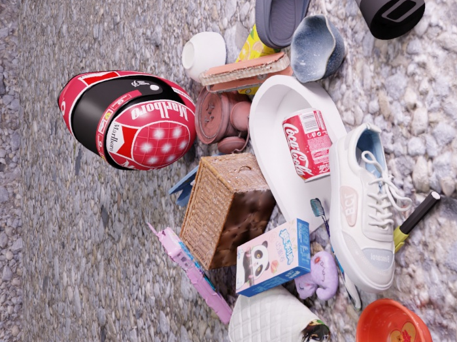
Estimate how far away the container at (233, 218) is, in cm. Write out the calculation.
Edges: (226, 154), (226, 267)
Physical span across the view ≈ 20.8 cm
Span in the image = 267 - 154 = 113 px
Focal length ≈ 600 px
Distance from the camera = focal length * physical span / span in the image = 600 * 20.8 / 113 = 110.4 cm
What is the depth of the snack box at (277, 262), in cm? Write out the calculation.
Edges: (236, 275), (310, 243)
Physical span across the view ≈ 13.4 cm
Span in the image = sqrt((310 - 236)^2 + (275 - 243)^2) = 81 px
Distance from the camera = focal length * physical span / span in the image = 600 * 13.4 / 81 = 99.3 cm
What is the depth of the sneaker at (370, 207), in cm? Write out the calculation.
Edges: (369, 123), (372, 292)
Physical span across the view ≈ 23.1 cm
Span in the image = sqrt((372 - 369)^2 + (292 - 123)^2) = 169 px
Distance from the camera = focal length * physical span / span in the image = 600 * 23.1 / 169 = 82.0 cm
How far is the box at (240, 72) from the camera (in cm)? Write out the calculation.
Edges: (201, 84), (289, 64)
Physical span across the view ≈ 16.4 cm
Span in the image = sqrt((289 - 201)^2 + (84 - 64)^2) = 90 px
Distance from the camera = focal length * physical span / span in the image = 600 * 16.4 / 90 = 109.3 cm
